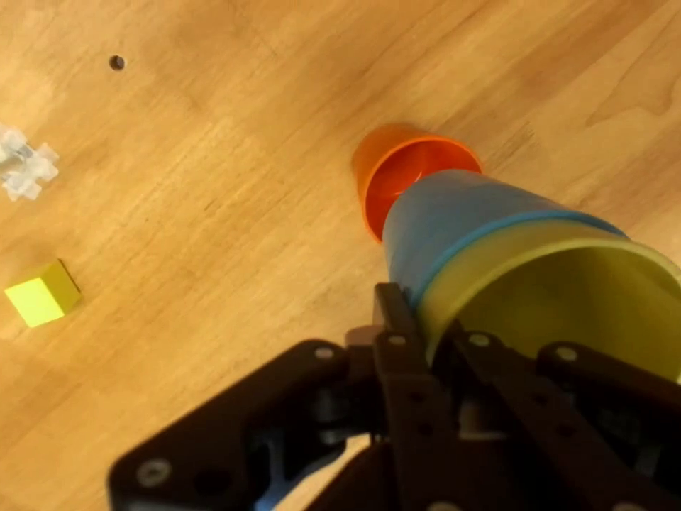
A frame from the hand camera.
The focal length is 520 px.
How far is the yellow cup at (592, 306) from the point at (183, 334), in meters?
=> 0.32 meters
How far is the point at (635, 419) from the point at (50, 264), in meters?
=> 0.38 meters
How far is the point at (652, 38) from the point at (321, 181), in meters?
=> 0.25 meters
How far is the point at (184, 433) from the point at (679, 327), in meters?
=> 0.14 meters
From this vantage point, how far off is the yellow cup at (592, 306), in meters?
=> Estimated at 0.19 meters.
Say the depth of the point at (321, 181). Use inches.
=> Somewhere near 15 inches.
